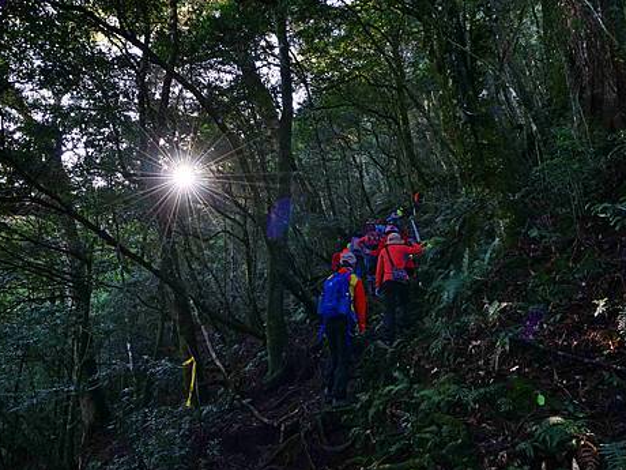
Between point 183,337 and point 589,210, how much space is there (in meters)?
8.35

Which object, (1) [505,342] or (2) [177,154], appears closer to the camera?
(1) [505,342]

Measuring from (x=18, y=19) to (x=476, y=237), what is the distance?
784 centimetres

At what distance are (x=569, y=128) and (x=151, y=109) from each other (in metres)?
7.65

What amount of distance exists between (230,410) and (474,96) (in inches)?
301

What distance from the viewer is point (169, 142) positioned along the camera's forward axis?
10.9 meters

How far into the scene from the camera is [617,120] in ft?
20.0

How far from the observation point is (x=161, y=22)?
29.8 ft

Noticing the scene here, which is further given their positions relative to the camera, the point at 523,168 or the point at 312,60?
the point at 312,60

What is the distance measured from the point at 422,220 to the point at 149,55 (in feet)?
31.5

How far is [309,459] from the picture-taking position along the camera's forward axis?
6.79 meters

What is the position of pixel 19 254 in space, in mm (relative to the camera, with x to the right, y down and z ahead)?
(-5881, 380, 9092)

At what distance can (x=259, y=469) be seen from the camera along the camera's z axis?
7489 millimetres

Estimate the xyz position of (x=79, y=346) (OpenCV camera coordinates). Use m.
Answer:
(-5.51, 2.63, 10.76)

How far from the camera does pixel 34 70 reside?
7.31 m

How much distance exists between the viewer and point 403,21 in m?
11.0

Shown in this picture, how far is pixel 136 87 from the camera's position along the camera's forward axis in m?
9.97

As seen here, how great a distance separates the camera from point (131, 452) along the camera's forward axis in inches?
348

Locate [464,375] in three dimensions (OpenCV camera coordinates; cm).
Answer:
(170, 157, 520)

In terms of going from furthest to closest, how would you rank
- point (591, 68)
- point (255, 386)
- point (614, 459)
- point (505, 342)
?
point (255, 386) → point (591, 68) → point (505, 342) → point (614, 459)

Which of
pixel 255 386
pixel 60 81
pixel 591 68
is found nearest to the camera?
pixel 591 68

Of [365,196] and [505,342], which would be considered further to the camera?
[365,196]

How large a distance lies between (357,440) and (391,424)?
730mm
